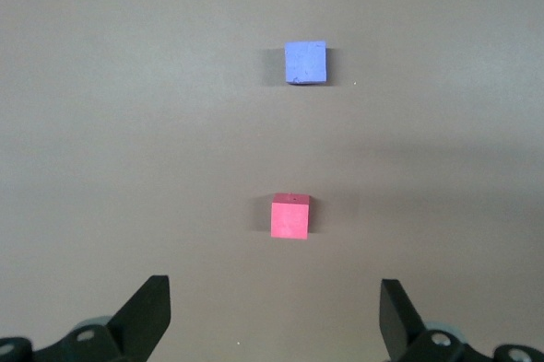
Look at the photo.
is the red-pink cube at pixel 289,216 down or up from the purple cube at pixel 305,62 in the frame down
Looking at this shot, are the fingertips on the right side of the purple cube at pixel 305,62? no
